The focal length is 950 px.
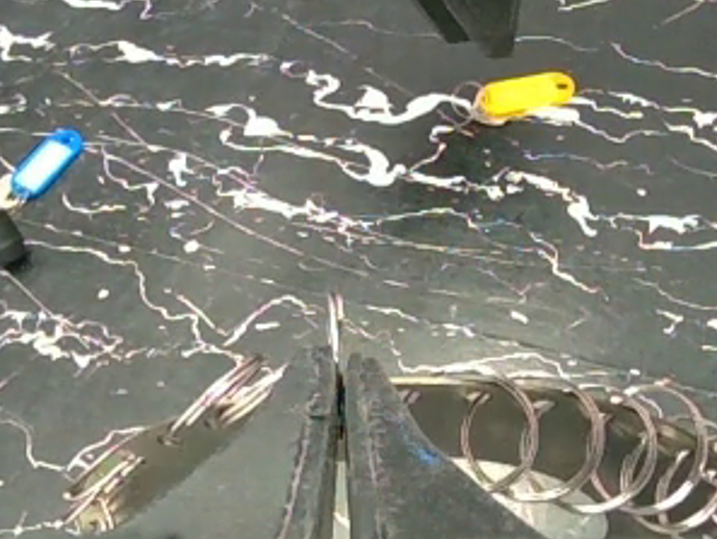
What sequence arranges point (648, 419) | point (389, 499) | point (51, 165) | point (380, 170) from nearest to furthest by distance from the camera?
1. point (389, 499)
2. point (648, 419)
3. point (380, 170)
4. point (51, 165)

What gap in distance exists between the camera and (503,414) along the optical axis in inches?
15.55

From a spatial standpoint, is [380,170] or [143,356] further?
[380,170]

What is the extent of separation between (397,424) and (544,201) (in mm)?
353

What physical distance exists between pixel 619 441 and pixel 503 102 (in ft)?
0.611

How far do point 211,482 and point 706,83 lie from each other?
43.6 centimetres

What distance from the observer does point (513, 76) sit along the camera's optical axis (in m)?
0.494

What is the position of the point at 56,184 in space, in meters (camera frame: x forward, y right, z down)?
(0.514, -0.165, -0.046)

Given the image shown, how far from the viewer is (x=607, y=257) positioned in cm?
42.5

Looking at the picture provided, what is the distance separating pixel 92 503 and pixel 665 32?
1.191ft

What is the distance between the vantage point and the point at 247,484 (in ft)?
0.298

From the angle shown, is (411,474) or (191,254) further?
(191,254)

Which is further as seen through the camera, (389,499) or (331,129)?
(331,129)

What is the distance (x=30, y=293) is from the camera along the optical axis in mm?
474

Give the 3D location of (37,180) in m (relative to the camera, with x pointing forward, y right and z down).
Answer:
(0.513, -0.175, -0.049)

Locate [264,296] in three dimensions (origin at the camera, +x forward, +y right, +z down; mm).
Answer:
(448, -45, 12)

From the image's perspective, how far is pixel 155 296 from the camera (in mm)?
460

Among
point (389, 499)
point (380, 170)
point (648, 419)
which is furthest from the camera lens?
point (380, 170)

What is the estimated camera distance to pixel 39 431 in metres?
0.430

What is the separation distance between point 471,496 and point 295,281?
36.3 cm

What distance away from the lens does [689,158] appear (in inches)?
17.58

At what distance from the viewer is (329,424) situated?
0.119m

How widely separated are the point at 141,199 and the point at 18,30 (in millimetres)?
183
